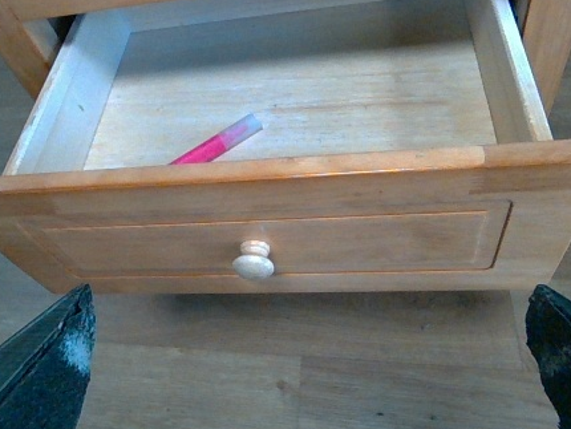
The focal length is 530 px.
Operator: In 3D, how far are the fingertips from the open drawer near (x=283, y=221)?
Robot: about 8.0 inches
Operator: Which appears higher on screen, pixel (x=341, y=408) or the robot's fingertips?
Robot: the robot's fingertips
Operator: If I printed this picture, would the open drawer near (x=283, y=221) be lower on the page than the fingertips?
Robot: no
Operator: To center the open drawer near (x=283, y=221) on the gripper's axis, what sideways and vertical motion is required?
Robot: 0.3 inches to the right; 4.1 inches down
